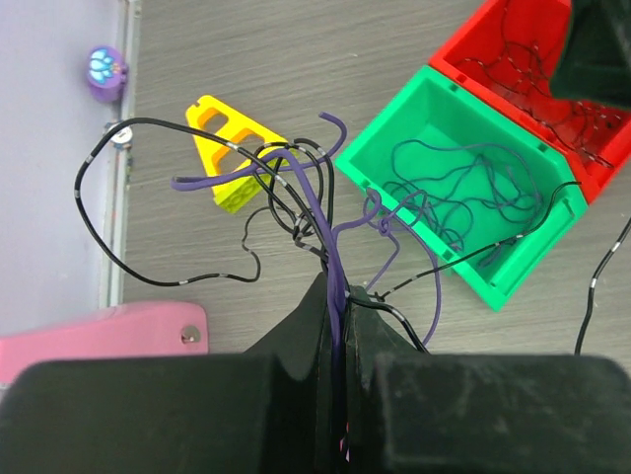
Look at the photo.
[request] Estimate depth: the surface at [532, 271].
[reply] 370 mm
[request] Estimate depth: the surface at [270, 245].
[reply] 449 mm
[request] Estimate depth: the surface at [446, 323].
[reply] 381 mm
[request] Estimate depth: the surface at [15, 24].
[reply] 487 mm
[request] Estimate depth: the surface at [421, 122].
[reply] 413 mm
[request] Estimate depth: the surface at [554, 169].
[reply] 318 mm
